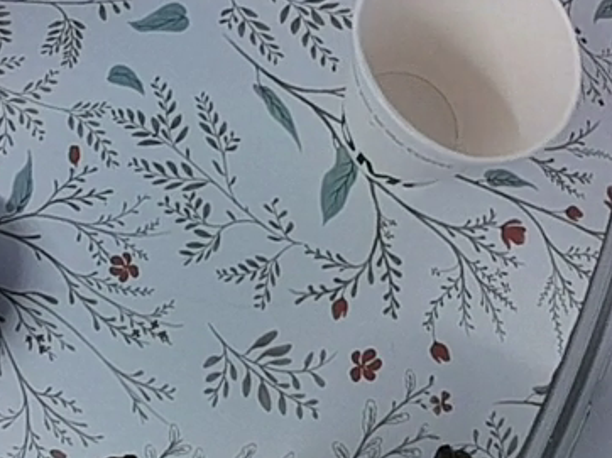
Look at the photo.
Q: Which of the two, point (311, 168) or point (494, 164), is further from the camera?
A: point (311, 168)
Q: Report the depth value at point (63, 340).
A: 26 cm
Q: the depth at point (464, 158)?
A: 18 cm
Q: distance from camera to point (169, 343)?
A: 27 cm
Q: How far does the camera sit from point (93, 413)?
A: 26 cm
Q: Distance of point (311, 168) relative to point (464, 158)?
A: 12 cm
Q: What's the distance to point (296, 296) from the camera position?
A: 28 cm
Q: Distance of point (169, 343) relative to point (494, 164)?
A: 17 cm
